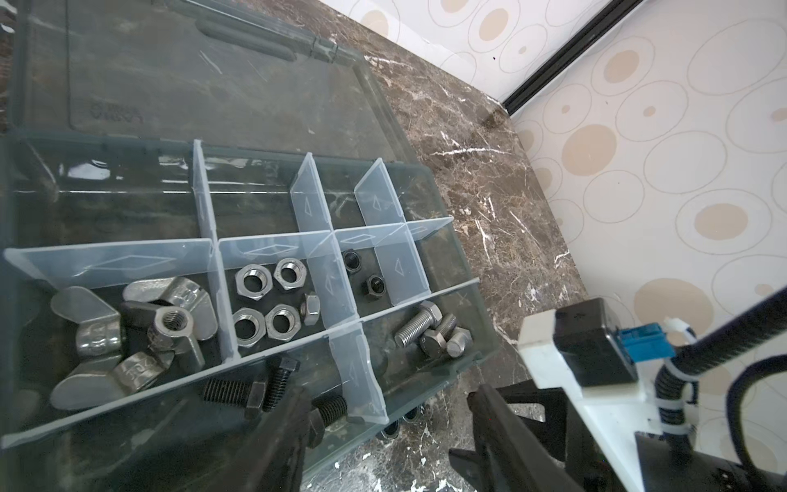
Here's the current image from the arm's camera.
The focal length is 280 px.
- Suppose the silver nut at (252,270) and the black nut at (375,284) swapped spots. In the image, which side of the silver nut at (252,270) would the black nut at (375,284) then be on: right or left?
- left
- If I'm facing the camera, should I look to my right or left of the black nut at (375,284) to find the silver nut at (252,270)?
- right
